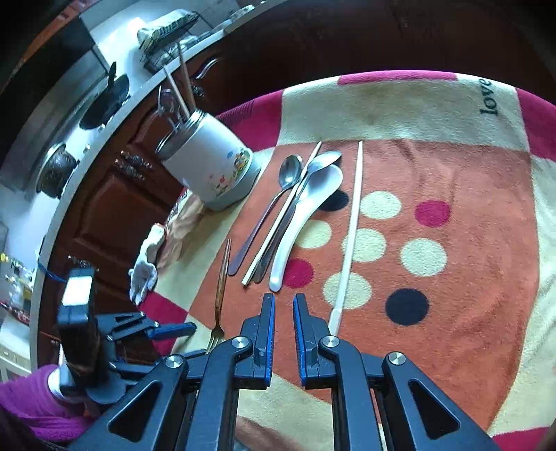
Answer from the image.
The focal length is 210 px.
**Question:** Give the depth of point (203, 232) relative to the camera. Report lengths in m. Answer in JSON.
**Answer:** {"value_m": 0.306}

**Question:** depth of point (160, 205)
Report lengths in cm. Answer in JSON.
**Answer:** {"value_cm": 74.9}

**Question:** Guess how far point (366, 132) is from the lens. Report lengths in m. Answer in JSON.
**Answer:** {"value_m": 0.213}

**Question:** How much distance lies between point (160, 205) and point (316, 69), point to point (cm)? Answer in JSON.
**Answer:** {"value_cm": 92.1}

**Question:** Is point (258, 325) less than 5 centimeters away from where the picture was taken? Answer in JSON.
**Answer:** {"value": false}

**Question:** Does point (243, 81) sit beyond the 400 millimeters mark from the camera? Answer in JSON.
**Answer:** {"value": true}

